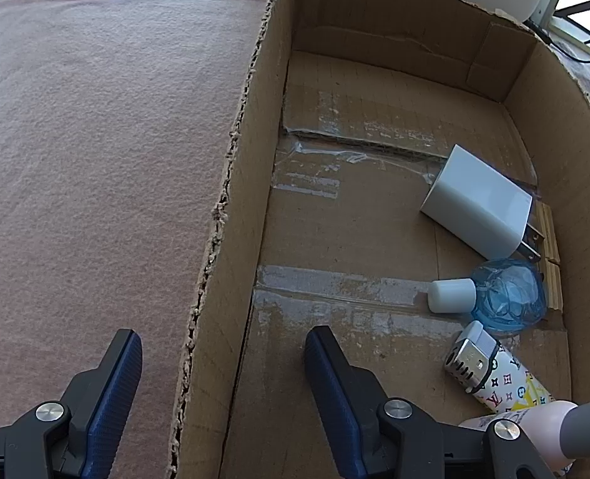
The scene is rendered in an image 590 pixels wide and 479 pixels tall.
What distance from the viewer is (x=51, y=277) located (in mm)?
132

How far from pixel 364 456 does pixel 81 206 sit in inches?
5.81

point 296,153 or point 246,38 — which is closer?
point 296,153

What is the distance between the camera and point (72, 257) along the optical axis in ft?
0.45

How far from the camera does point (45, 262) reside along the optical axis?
134mm

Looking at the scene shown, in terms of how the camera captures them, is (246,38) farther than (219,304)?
Yes

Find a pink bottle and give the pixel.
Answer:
(568, 428)

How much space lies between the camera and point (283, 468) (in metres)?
0.11

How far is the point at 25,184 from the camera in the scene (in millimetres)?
151

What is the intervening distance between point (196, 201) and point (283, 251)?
0.04 m

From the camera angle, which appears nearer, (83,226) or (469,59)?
(83,226)

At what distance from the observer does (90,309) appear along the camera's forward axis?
129 millimetres

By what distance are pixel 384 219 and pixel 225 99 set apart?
0.10 metres

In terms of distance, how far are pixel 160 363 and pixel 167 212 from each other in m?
0.06

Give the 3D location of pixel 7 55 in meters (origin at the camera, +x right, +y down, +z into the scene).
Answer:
(-0.204, -0.139, 0.200)

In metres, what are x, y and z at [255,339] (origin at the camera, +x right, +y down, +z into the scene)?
(-0.013, 0.035, 0.130)

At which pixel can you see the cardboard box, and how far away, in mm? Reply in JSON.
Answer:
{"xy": [231, 210], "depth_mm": 92}

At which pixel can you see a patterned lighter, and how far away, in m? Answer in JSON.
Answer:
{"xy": [493, 372], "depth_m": 0.124}

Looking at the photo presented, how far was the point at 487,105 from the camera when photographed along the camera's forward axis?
0.749ft

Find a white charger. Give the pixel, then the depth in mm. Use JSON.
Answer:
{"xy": [477, 204], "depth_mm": 151}

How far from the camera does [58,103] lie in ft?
0.59

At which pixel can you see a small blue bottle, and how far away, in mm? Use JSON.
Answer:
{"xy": [499, 294], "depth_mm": 142}
